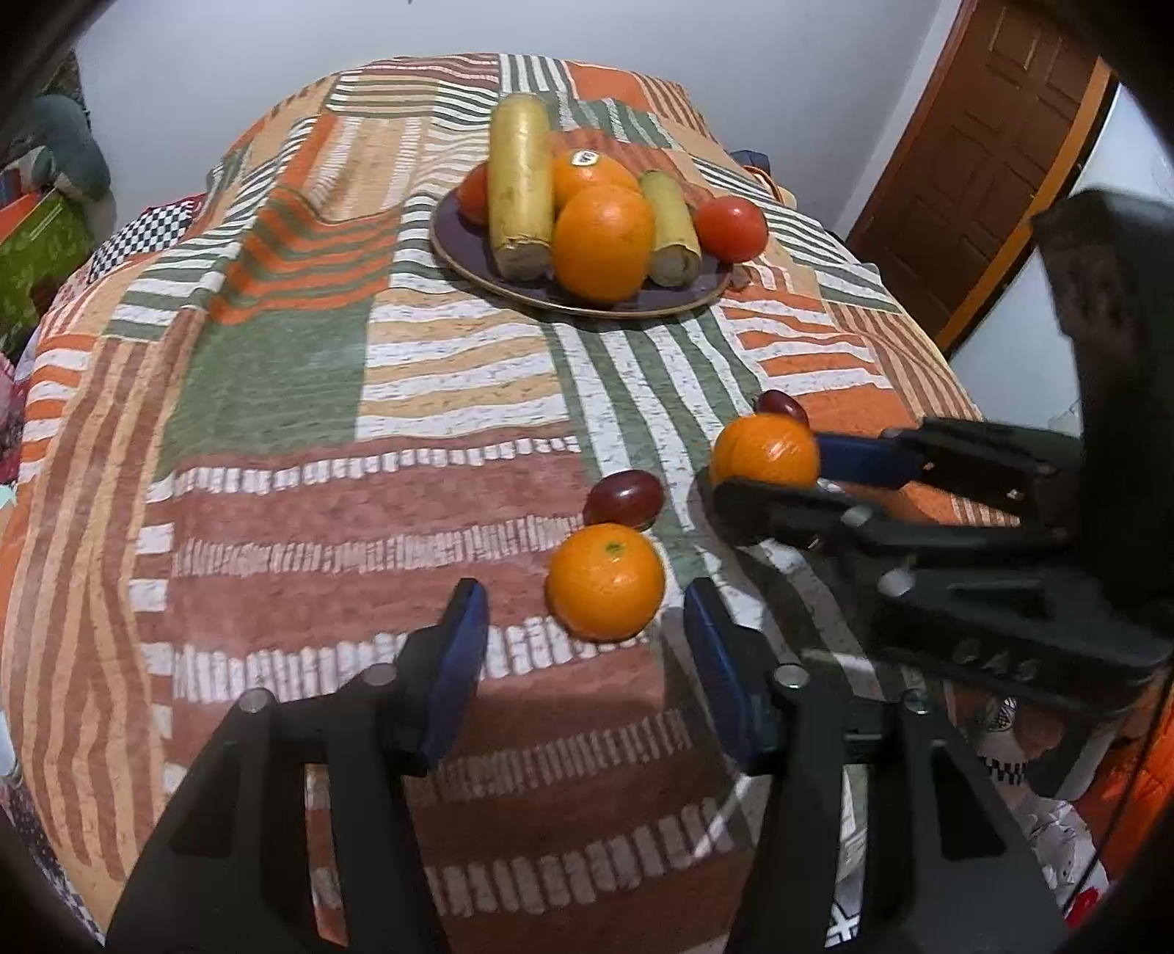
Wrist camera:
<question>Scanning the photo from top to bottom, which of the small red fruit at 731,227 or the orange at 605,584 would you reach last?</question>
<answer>The orange.</answer>
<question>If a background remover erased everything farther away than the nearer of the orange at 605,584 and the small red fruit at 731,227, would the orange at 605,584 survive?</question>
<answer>Yes.</answer>
